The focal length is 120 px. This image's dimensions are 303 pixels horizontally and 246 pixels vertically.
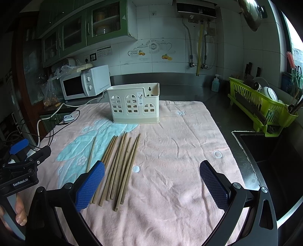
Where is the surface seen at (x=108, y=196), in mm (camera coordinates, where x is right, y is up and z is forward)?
(-92, -146, 211)

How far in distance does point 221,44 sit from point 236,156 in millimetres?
1022

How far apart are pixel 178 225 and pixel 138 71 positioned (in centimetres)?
120.5

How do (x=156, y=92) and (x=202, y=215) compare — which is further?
(x=156, y=92)

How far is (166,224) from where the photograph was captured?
159 mm

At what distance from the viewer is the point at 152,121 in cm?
45.0

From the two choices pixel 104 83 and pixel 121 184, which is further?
pixel 104 83

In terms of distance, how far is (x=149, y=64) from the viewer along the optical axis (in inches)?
40.35

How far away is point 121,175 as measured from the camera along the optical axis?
26.0 cm

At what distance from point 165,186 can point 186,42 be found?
1167mm

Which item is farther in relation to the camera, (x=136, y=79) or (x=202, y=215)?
(x=136, y=79)

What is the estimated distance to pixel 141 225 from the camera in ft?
0.52

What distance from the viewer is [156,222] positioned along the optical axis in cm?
16.4

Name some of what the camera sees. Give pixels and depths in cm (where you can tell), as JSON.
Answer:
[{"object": "soap bottle", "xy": [215, 83], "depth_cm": 85.9}, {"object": "cream utensil holder", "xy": [135, 104], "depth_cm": 41.3}, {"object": "pink towel", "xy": [180, 155], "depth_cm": 30.6}, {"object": "dark sink", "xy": [275, 151]}, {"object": "green dish rack", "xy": [261, 104]}, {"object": "white microwave", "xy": [85, 83], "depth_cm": 80.5}]

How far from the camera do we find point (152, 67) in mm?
1041

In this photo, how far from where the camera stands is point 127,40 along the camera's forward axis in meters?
0.84

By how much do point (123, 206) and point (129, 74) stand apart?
3.787 feet

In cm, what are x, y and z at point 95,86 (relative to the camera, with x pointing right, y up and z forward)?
(-46.1, 35.1, 84.7)
